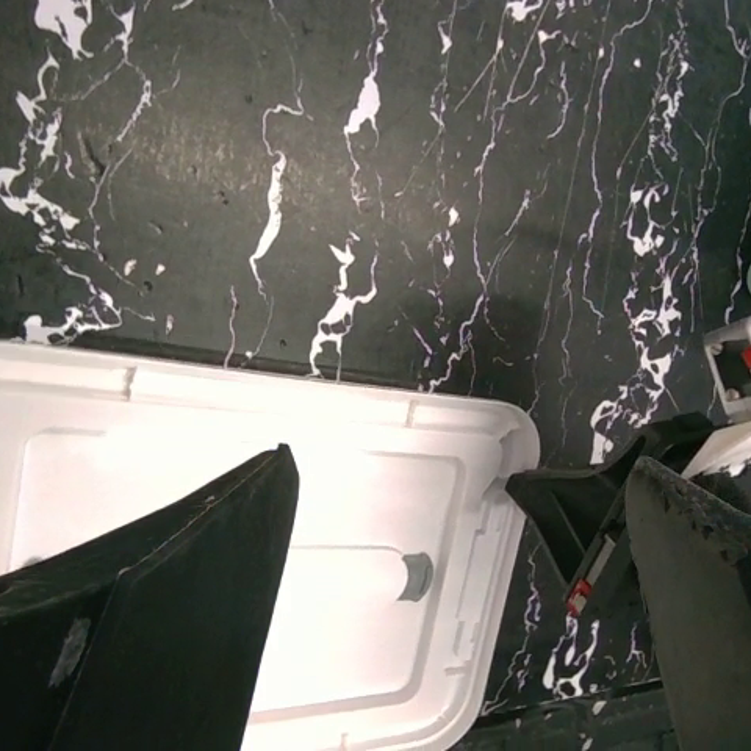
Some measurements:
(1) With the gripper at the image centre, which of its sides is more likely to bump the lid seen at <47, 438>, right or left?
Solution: Left
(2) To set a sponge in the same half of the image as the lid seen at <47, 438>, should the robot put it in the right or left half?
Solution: Left
